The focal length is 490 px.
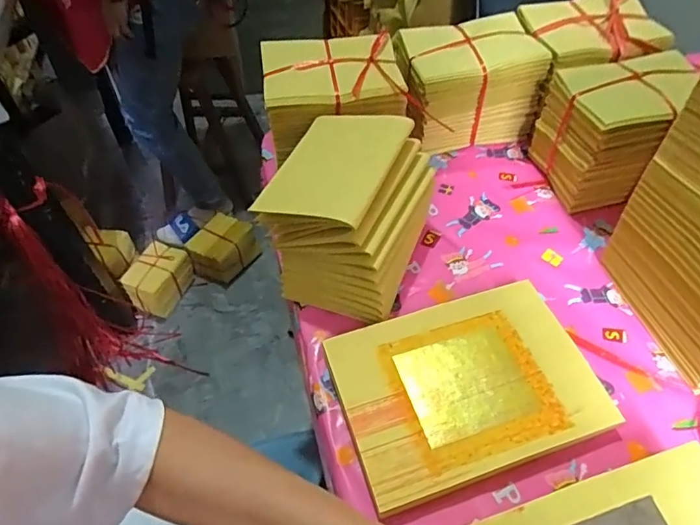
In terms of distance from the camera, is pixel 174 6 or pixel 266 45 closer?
pixel 266 45

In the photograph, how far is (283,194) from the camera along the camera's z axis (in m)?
0.545

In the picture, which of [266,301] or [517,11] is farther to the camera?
[266,301]

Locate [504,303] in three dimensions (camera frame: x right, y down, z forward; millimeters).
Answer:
(158, 42, 498)

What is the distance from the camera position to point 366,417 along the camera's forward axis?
1.407ft

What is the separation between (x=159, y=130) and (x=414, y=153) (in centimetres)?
112.5

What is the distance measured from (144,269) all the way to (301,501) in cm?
118.9

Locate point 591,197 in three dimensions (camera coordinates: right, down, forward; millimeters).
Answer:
(292, -78, 589)

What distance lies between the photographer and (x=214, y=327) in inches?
54.76

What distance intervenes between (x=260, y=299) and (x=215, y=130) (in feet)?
2.477

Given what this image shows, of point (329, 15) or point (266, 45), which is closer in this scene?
point (266, 45)

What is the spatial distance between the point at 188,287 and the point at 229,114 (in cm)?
65.5

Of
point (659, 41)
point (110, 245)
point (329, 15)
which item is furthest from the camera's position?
point (329, 15)

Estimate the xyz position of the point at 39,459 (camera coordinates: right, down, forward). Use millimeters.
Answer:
(-164, 104, 257)

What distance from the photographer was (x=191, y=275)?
1.409 m

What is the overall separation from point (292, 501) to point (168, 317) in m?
1.205

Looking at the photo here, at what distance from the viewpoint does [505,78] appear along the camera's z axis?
0.594 metres

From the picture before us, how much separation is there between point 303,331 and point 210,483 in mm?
227

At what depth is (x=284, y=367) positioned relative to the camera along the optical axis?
1262 mm

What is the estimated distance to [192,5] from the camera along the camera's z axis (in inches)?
44.20

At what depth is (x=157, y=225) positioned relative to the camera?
161.4cm

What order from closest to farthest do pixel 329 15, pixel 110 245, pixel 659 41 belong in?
pixel 659 41
pixel 110 245
pixel 329 15

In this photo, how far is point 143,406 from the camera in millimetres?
323
